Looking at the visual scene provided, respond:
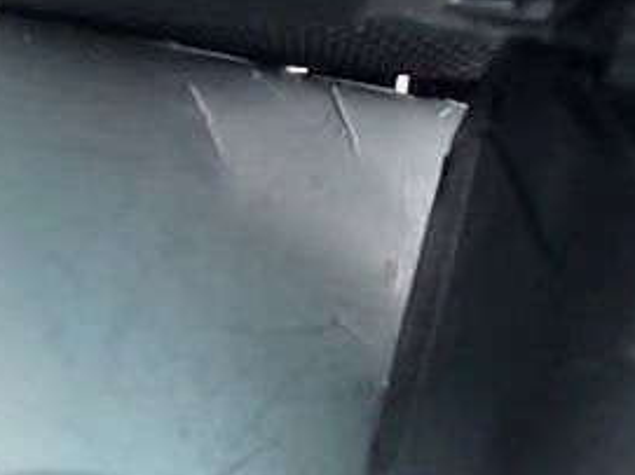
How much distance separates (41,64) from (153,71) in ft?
0.042

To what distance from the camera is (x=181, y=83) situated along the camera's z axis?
0.289 ft

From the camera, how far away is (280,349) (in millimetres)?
86

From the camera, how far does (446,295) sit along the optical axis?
65 millimetres

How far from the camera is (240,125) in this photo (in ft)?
0.290

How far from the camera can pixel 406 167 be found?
0.090m

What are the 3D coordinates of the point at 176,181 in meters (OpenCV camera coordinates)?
(-0.017, -0.007, 0.086)

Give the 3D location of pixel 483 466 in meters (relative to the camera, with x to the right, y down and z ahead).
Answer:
(0.015, 0.020, 0.062)

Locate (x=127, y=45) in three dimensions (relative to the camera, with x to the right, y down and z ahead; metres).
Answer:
(-0.023, -0.023, 0.088)

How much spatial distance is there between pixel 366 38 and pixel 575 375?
4.4 cm

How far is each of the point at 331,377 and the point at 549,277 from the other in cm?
3.8

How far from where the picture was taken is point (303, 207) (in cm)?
8.8

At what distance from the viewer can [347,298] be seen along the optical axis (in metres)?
0.087

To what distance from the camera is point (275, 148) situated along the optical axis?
88mm

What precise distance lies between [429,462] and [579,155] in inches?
1.32

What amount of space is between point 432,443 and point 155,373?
0.034 m

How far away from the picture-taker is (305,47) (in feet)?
0.280

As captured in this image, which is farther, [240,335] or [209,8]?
[240,335]

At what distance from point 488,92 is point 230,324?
4.2cm

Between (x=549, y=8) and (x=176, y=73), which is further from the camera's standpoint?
(x=176, y=73)

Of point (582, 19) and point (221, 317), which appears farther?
point (221, 317)
